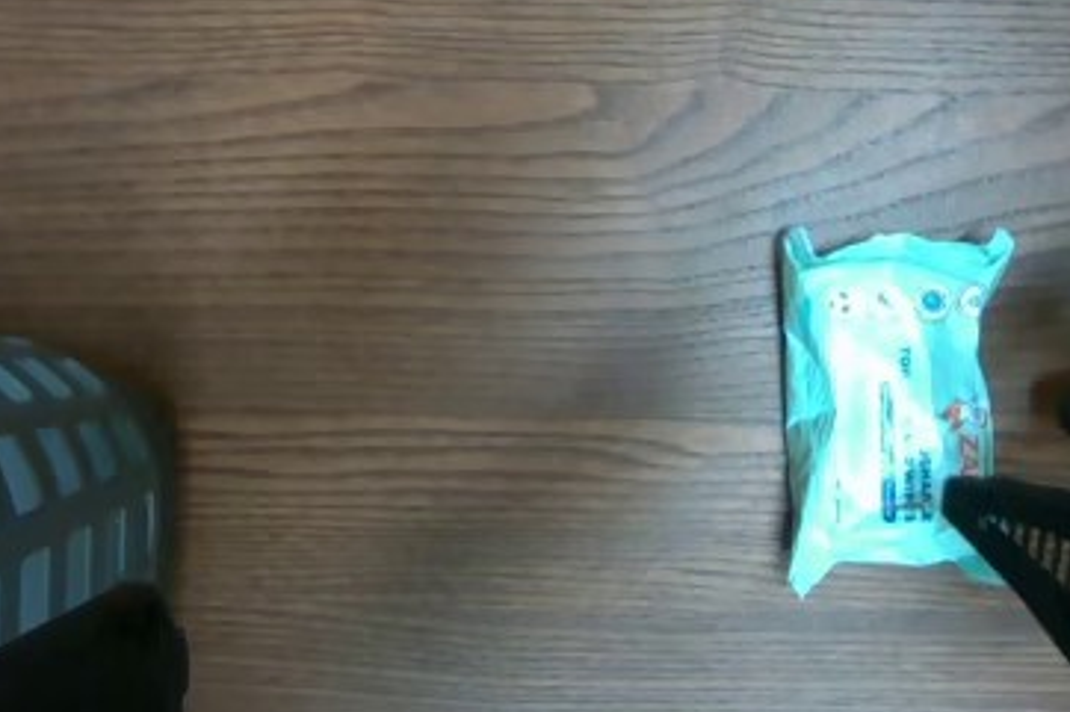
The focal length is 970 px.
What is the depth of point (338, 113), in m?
0.35
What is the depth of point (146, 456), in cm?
30.5
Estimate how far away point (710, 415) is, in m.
0.35
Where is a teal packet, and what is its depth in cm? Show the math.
Pixel: (888, 299)
Edge pixels: (897, 234), (897, 562)
Span in pixels = 562 - 234 = 328 px
True span ≈ 11.5 cm
Depth = focal length · true span / span in pixels = 970 · 11.5 / 328 = 34.0 cm
